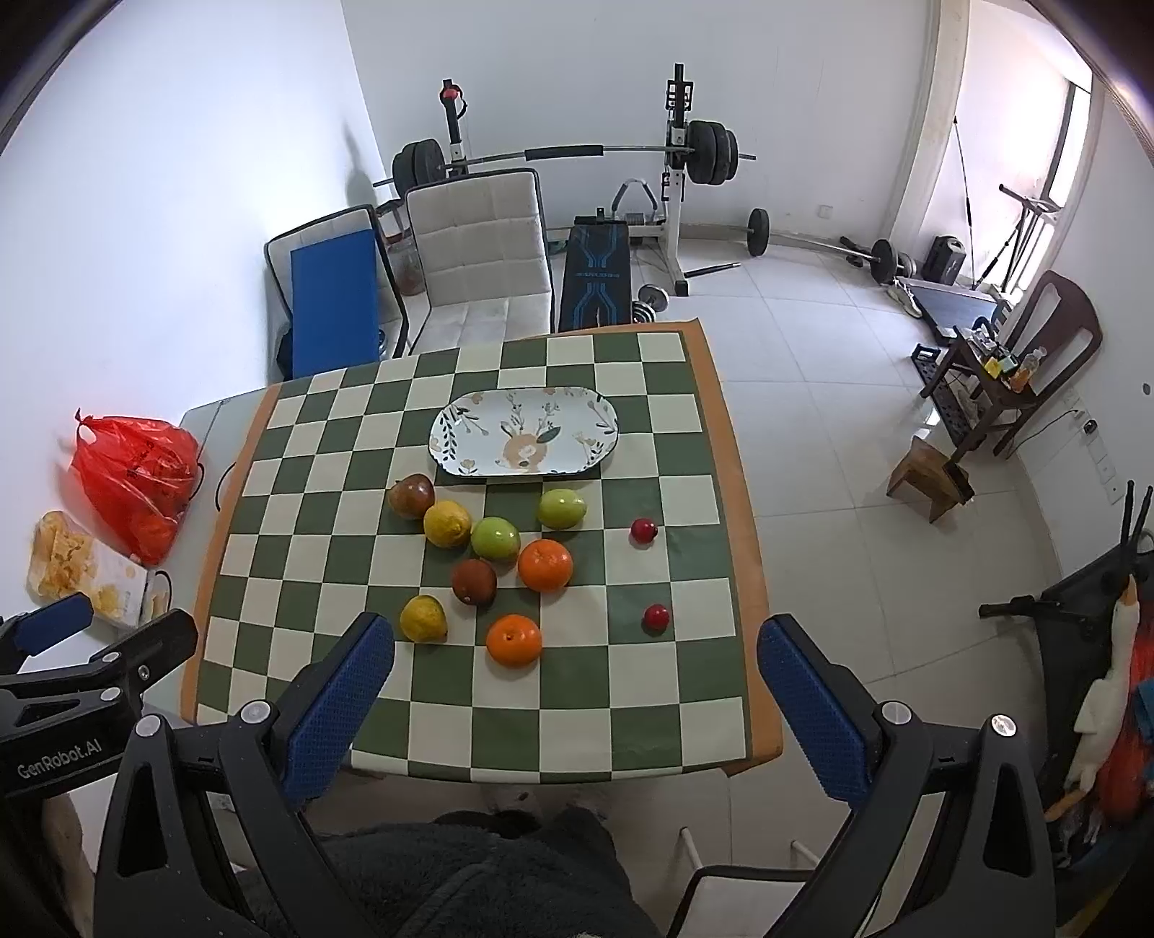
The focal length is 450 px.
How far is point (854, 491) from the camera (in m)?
1.36
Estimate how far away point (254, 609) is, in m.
0.53
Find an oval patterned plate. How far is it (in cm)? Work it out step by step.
Location: (506, 431)
Edges: (430, 434), (617, 430)
Size in pixels = √((617 − 430)² + (434 − 430)²) = 187 px
Real size ≈ 27.3 cm
Distance = focal length × real size / size in pixels = 450 × 27.3 / 187 = 65.7 cm
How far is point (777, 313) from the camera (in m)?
1.85
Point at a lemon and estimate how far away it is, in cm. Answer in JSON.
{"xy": [423, 617], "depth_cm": 47.2}
